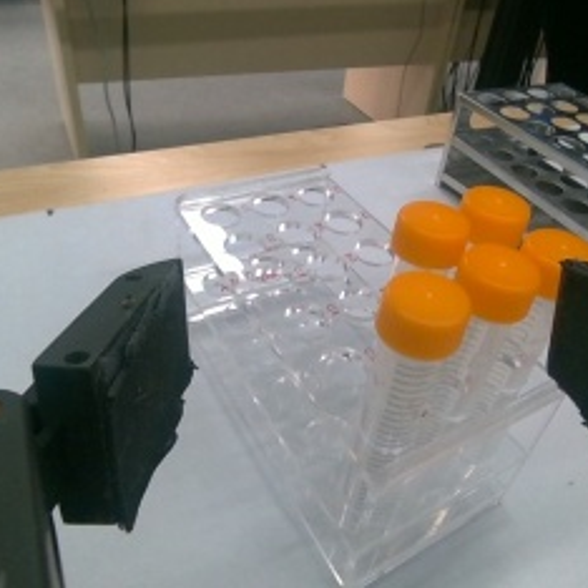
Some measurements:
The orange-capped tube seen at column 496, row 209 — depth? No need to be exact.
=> 161 mm
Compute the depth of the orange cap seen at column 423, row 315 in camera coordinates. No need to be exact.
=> 123 mm
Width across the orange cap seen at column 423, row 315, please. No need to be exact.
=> 19 mm
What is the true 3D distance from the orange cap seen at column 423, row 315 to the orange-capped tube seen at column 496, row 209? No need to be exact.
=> 56 mm
